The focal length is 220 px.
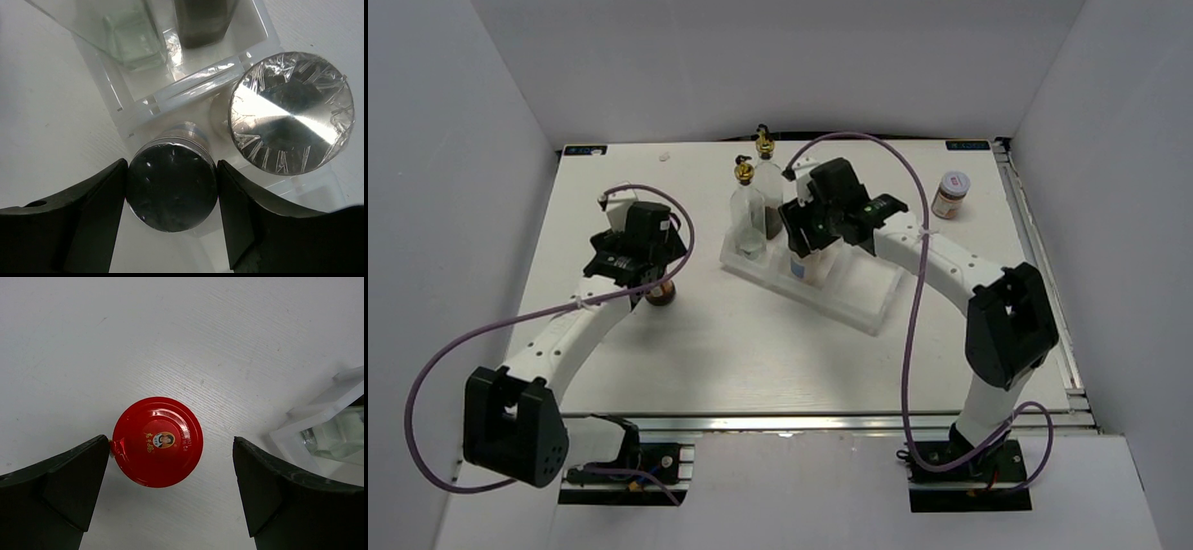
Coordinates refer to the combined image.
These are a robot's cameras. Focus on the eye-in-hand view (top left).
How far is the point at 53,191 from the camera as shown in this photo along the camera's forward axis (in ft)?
0.971

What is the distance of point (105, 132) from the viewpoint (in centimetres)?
28.5

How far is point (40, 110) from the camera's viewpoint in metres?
0.285

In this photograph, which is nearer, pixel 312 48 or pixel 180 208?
pixel 180 208

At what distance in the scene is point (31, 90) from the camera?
0.928 feet

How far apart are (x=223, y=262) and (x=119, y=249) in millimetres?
141

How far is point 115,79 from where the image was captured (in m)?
0.249

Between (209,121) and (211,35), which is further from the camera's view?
(209,121)

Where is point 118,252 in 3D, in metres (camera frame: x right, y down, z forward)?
(-0.086, 0.153, 0.300)

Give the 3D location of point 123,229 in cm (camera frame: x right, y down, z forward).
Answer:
(-7.8, 12.0, 29.7)

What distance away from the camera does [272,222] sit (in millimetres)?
57

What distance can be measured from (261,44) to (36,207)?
0.655 feet

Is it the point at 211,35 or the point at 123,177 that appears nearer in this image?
the point at 123,177

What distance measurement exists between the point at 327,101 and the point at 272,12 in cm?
19.6

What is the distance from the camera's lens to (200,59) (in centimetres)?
26.9

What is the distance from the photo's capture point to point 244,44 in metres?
0.237

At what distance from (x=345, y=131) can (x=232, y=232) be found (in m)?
0.084
